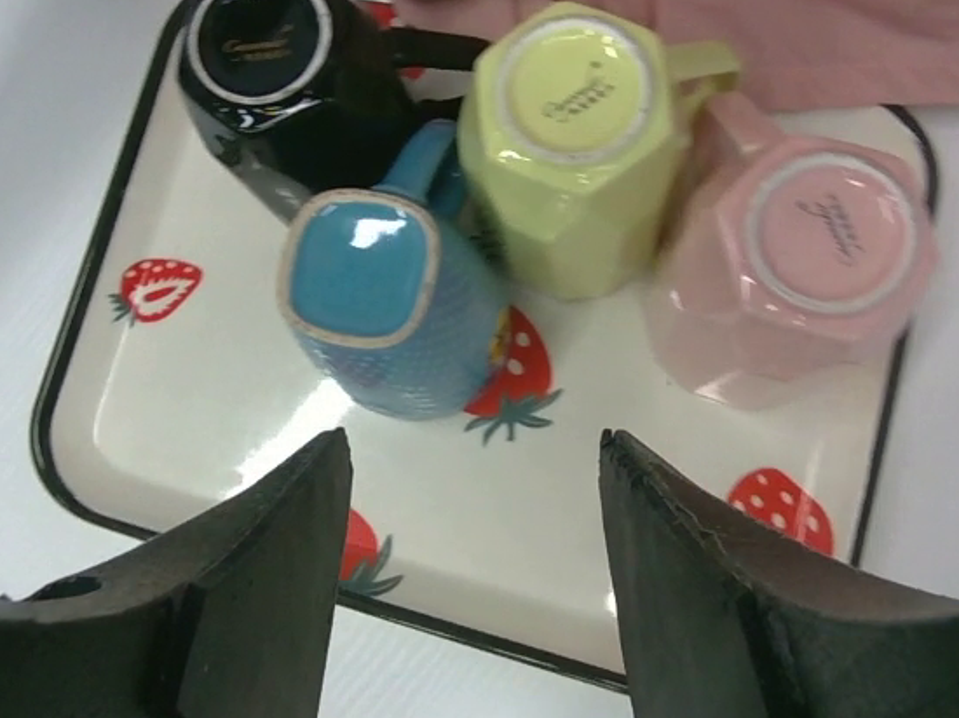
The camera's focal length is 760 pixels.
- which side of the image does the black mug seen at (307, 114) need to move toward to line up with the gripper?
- Right
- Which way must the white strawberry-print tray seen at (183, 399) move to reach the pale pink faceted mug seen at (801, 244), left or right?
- Right
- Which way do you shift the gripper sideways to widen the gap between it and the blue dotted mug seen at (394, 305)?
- Right
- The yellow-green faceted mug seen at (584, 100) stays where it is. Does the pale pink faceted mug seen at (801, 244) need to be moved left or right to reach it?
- Left
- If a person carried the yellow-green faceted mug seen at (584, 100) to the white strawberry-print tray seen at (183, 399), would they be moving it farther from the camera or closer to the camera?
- Farther
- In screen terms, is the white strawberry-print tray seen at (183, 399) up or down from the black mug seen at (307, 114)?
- Down
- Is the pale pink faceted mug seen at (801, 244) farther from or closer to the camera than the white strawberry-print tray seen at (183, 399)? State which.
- Closer
